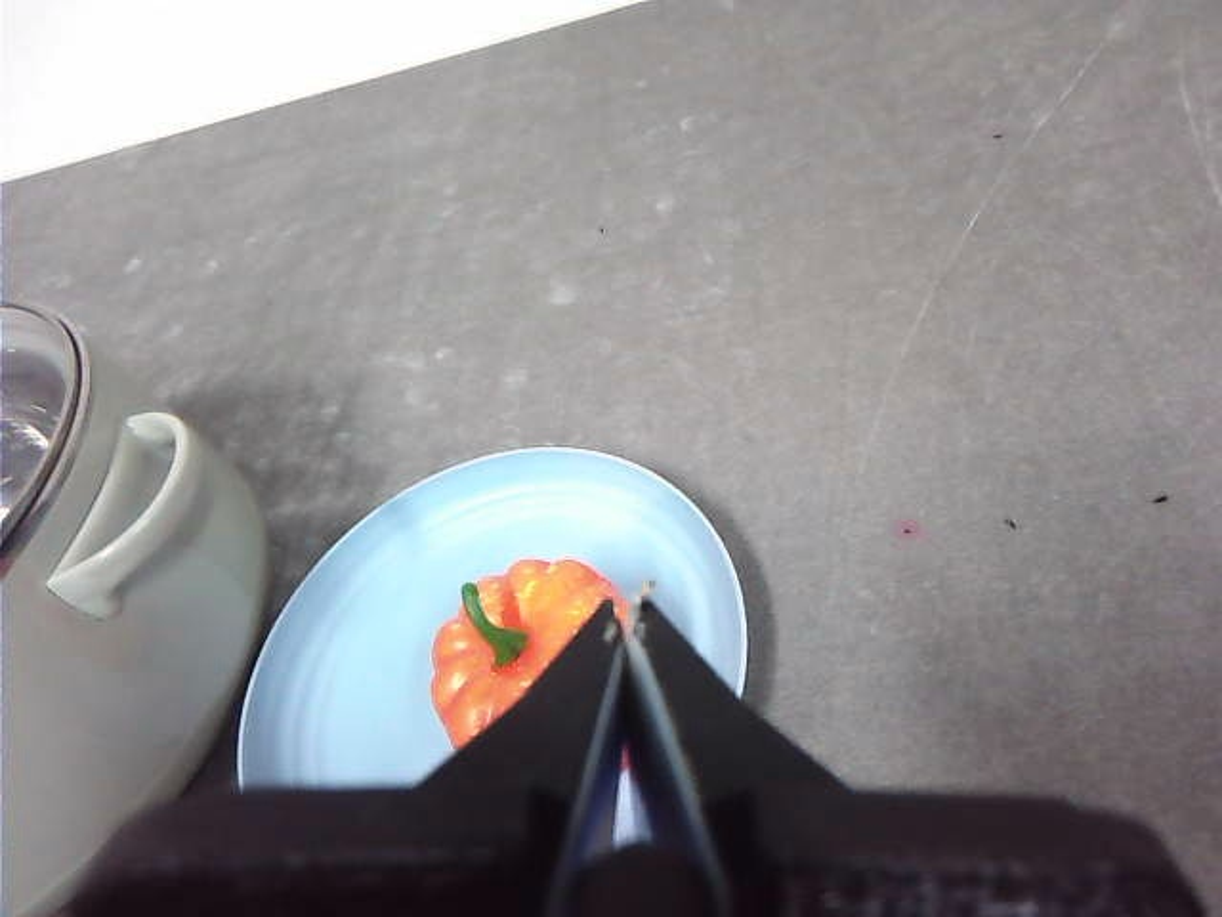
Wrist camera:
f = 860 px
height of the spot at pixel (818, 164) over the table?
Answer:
Its height is 0.0 inches.
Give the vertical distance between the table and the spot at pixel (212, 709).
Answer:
Its height is 1.3 inches.
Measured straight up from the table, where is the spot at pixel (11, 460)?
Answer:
It's 2.9 inches up.
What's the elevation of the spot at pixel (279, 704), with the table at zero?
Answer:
Its height is 0.7 inches.
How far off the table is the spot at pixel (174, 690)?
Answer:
Its height is 2.2 inches.
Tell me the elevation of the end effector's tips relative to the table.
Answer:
I'd estimate 7.2 inches.
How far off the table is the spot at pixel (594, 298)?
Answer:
Its height is 0.0 inches.
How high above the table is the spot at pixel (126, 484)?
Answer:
It's 4.5 inches up.
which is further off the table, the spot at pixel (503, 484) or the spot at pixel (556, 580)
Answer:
The spot at pixel (556, 580) is higher.
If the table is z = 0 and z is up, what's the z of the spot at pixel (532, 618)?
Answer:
It's 2.2 inches up.
